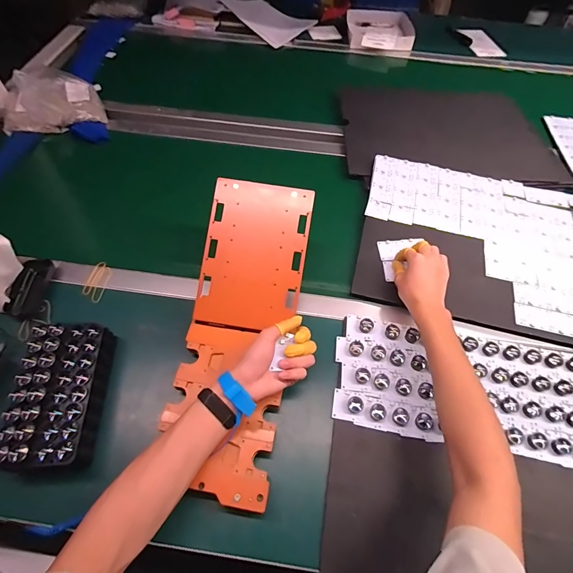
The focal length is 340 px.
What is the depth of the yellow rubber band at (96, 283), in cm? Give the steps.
Edge pixels: (105, 263), (88, 298)
Physical span ≈ 7.3 cm
Span in the image = √((105 - 88)² + (298 - 263)²) = 39 px
Depth = focal length · physical span / span in the image = 340 · 7.3 / 39 = 63.6 cm
